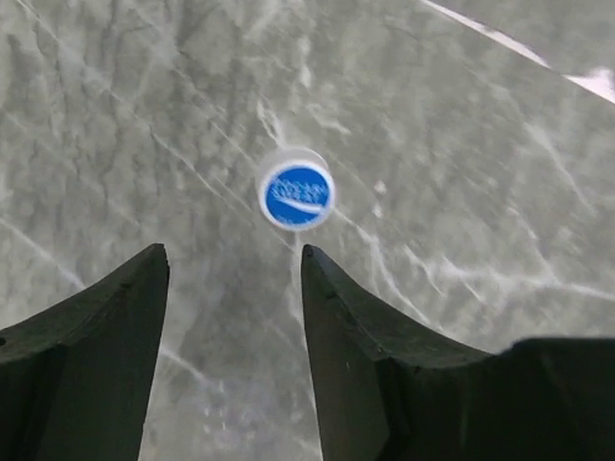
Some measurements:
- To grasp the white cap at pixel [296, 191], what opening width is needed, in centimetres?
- Just about 3.0 cm.
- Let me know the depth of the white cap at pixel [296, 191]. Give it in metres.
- 0.184 m or so.
